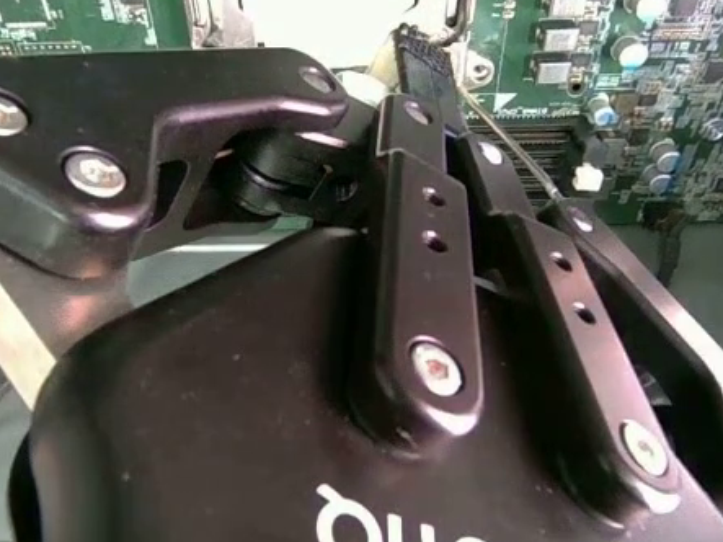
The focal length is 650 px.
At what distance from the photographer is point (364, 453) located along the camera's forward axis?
0.07 m

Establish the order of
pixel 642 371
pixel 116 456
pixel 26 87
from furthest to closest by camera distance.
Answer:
1. pixel 642 371
2. pixel 26 87
3. pixel 116 456

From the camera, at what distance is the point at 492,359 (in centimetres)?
9.5

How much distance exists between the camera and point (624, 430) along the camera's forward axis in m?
0.08

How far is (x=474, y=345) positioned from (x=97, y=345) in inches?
1.79

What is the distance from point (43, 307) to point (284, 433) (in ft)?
0.12

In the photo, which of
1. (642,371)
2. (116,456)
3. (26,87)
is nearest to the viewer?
(116,456)

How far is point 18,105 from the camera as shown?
83mm

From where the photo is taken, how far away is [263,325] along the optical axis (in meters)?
0.08

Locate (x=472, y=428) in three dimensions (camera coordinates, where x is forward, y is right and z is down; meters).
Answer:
(0.075, 0.013, 0.018)

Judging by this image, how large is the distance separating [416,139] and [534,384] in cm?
5.5

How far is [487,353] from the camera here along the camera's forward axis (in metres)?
0.10

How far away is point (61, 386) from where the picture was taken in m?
0.07

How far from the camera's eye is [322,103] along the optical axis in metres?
0.12

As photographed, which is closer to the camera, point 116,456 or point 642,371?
point 116,456

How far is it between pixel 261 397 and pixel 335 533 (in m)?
0.02

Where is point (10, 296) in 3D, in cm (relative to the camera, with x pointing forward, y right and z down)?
(7.8, -4.3, 0.3)

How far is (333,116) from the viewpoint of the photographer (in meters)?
0.12

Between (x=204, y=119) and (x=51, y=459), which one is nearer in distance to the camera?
(x=51, y=459)

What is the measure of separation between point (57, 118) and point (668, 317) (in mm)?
106

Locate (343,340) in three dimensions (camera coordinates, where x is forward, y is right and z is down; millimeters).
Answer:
(84, -2, 9)

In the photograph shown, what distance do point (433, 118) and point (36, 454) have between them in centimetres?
10.4

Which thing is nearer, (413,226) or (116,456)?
(116,456)
